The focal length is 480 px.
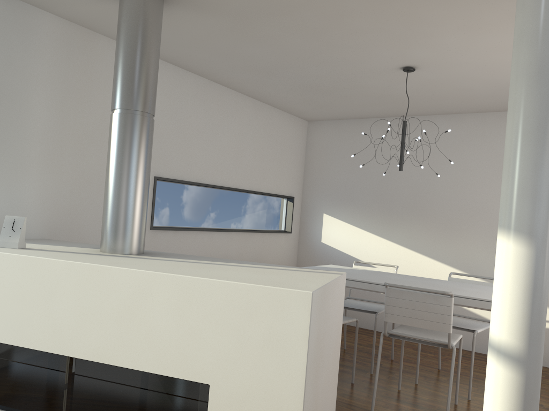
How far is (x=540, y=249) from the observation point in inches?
53.5

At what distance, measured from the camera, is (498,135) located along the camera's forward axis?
4.30m

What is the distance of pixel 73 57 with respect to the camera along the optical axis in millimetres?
2984

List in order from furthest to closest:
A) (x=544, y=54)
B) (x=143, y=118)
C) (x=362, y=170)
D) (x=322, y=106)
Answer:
1. (x=362, y=170)
2. (x=322, y=106)
3. (x=143, y=118)
4. (x=544, y=54)

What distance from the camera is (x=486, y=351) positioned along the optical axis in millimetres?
4285

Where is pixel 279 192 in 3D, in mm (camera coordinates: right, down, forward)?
(54, -271, 5031)

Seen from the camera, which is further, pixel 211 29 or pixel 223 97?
pixel 223 97

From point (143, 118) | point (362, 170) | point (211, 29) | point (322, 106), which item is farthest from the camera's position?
point (362, 170)

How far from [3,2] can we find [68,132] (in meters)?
0.78

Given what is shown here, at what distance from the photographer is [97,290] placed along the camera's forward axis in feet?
6.26

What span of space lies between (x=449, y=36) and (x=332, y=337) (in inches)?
72.6

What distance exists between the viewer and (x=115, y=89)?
2.39 meters

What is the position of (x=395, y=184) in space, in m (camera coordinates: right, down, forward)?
(1.22, -0.34, 4.82)

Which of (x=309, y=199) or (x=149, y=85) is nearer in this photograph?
(x=149, y=85)

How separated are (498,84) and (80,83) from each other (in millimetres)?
2947

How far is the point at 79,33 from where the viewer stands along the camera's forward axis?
3003 millimetres

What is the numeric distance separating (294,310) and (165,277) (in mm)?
518

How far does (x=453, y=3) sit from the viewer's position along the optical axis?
2.32 meters

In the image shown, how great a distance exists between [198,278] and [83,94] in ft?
6.21

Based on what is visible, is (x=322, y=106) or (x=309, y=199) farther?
(x=309, y=199)

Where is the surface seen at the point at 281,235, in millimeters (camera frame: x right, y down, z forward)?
(72, 192, 5113)

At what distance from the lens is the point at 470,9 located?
236 centimetres

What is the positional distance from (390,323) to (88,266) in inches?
140
